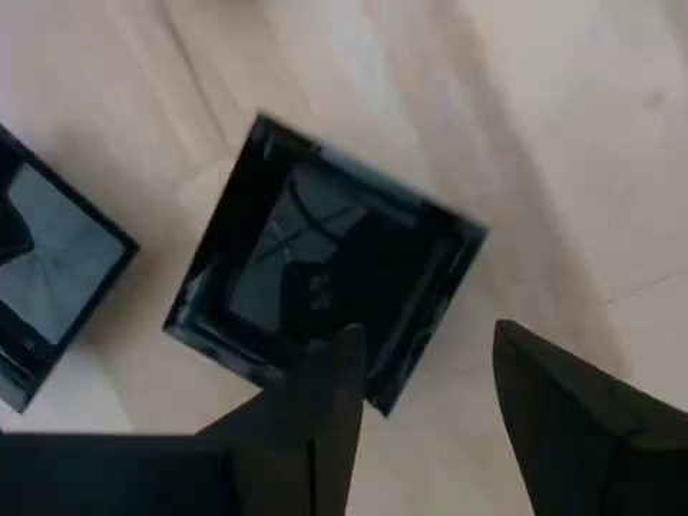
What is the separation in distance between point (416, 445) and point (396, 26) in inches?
4.50

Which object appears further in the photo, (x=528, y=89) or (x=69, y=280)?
(x=69, y=280)

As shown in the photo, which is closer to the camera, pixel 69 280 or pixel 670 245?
pixel 670 245

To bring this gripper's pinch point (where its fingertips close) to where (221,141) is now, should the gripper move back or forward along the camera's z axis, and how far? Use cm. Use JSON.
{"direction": "forward", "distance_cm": 2.5}

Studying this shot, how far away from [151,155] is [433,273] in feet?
0.29

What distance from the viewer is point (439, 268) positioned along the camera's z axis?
0.11 m

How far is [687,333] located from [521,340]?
2.25 inches

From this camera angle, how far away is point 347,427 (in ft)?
0.27

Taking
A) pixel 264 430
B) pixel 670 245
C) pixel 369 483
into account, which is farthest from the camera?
pixel 369 483

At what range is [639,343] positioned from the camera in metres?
0.11

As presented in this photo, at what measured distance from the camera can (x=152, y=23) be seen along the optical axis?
13.4 centimetres

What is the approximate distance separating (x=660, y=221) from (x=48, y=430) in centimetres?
19.1

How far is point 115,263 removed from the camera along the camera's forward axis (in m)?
0.14

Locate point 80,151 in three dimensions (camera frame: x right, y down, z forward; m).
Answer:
(-0.078, -0.032, 0.143)

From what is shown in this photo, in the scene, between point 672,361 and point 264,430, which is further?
point 672,361

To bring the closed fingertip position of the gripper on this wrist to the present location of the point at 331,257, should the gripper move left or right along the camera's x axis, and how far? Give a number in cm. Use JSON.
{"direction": "left", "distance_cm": 2.2}

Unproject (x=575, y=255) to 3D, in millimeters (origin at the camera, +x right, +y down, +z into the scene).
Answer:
(60, -1, 115)

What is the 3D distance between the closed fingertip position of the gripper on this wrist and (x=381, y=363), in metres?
0.01

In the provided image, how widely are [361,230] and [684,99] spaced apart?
86 mm

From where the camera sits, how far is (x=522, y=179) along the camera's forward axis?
0.12 meters

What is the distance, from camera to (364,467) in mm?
133

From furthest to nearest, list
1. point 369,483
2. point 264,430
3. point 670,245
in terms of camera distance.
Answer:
point 369,483, point 670,245, point 264,430

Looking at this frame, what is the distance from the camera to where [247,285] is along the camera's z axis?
122mm

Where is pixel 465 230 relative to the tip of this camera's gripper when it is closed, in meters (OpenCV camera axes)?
(0.010, -0.025, 0.000)

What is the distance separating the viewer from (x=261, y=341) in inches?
4.78

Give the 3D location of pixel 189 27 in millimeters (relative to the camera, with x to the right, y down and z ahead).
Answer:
(-43, -64, 132)

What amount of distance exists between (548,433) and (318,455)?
39 mm
